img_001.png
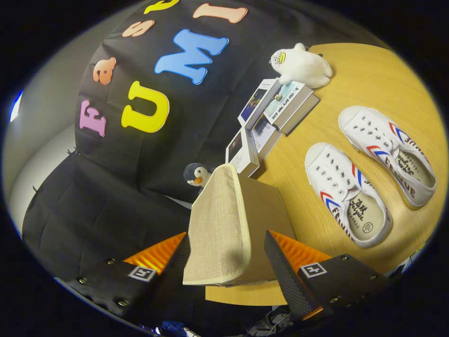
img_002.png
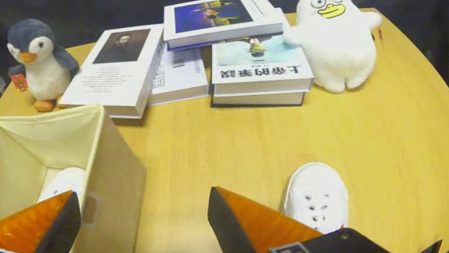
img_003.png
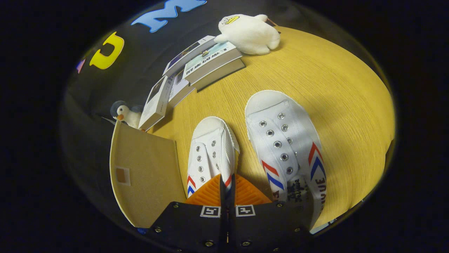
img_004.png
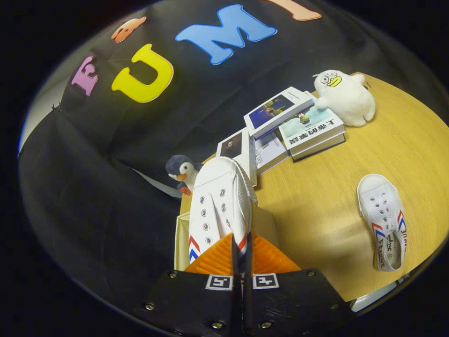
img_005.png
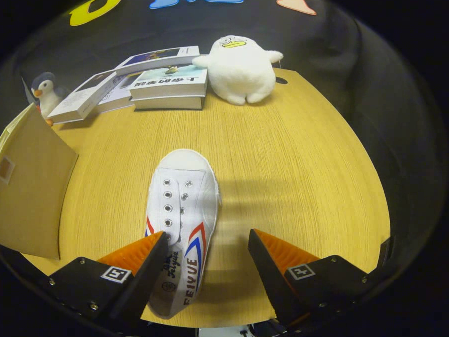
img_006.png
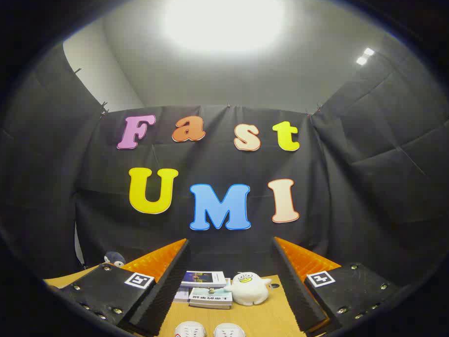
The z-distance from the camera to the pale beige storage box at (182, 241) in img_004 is 33.9 cm.
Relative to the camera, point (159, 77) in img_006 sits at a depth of 212.5 cm.
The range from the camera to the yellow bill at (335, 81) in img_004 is 25.5 cm.
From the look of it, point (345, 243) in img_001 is 15.2 cm from the camera.
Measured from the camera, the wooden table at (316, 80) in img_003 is 15.1 cm away.
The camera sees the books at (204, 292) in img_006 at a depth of 45.5 cm.
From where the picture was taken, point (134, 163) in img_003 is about 15.6 cm away.
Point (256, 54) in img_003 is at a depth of 24.6 cm.
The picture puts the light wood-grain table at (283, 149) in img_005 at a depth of 27.5 cm.
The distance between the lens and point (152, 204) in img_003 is 13.6 cm.
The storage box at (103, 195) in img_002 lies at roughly 23.6 cm from the camera.
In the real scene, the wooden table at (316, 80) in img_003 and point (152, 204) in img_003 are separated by 40.9 cm, point to point.
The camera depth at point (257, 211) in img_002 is 13.1 cm.
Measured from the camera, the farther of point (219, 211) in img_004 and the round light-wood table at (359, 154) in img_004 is the round light-wood table at (359, 154) in img_004.
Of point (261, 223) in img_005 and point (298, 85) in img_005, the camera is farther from point (298, 85) in img_005.
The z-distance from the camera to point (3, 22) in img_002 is 58.9 cm.
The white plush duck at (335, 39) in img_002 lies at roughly 40.0 cm from the camera.
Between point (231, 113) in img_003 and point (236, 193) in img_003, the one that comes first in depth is point (236, 193) in img_003.
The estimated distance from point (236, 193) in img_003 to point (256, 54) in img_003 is 35.4 cm.
